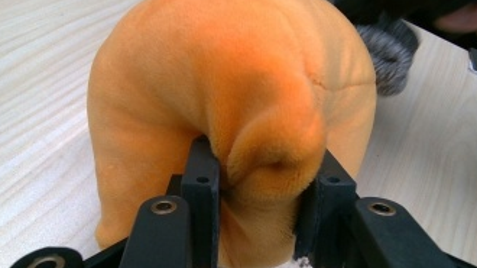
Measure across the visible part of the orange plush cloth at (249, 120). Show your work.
Real span: about 10.0 cm
Opposite edges: (88, 90), (366, 142)
Span in the image = sqrt((366 - 88)^2 + (142 - 90)^2) = 283 px
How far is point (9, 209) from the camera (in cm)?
15.2
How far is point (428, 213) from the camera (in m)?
0.20
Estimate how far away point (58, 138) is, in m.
0.18
